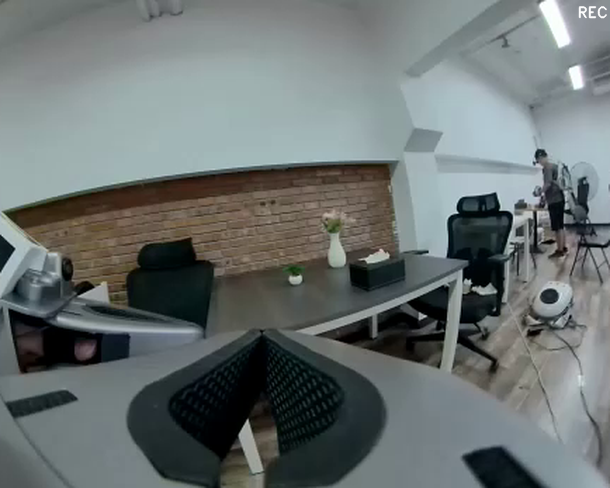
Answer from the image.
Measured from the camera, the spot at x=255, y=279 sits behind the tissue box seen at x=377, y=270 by 0.3 m.
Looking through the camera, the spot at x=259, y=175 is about 1.4 m away.
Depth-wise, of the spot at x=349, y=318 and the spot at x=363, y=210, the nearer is the spot at x=349, y=318.
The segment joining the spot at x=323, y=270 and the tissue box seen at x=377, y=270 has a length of 0.4 m.
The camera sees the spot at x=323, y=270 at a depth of 1.2 m.
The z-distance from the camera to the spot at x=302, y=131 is 1.3 m.
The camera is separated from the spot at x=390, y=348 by 1.6 m.
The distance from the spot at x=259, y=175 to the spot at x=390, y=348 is 1.6 m.
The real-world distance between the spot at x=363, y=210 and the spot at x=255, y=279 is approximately 1.0 m.
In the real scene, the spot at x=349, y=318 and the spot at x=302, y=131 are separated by 1.2 m, point to point.
